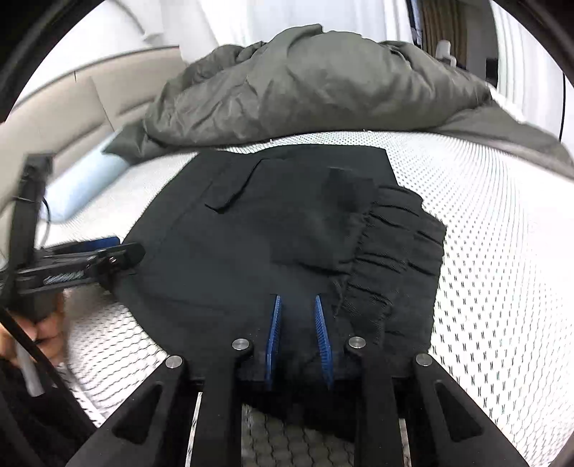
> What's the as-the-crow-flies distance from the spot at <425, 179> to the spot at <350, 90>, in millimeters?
roughly 264 millimeters
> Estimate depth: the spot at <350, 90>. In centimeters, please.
Approximately 35.9 centimeters.
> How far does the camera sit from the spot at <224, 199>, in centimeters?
The camera is 20.6 centimeters from the spot at <224, 199>.
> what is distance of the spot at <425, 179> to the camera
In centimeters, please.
Somewhere near 24.0 centimeters.
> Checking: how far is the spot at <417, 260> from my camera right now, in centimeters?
Maybe 13.6 centimeters.
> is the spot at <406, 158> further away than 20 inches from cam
No.
